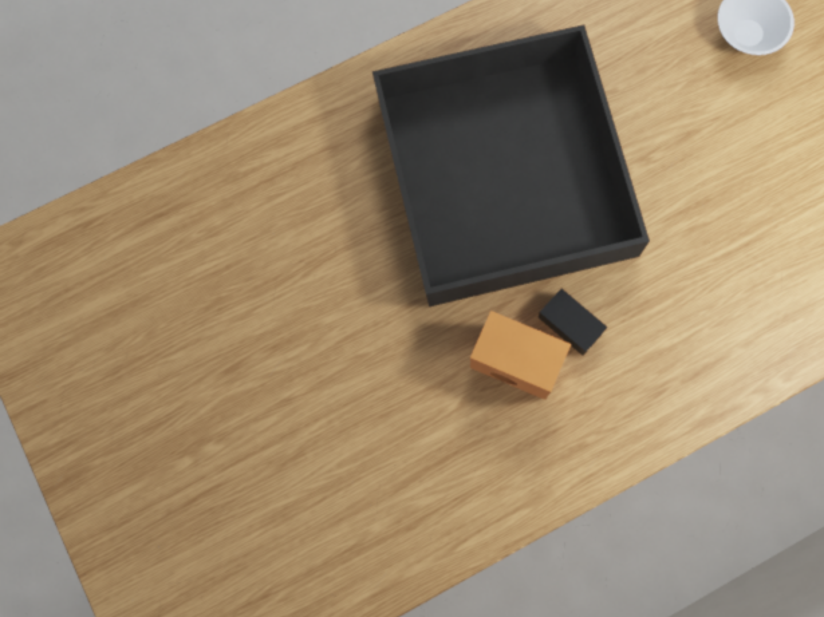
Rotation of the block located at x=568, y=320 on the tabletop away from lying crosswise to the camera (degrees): 43°
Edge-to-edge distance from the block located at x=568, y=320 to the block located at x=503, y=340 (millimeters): 15mm
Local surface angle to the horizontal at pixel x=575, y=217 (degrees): 0°
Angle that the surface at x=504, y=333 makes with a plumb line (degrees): 90°
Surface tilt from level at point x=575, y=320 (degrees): 0°
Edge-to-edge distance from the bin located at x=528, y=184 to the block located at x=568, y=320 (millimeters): 21mm
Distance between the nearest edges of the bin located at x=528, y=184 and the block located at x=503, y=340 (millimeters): 38mm
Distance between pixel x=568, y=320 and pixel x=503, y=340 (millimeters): 95mm
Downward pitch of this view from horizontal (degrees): 76°
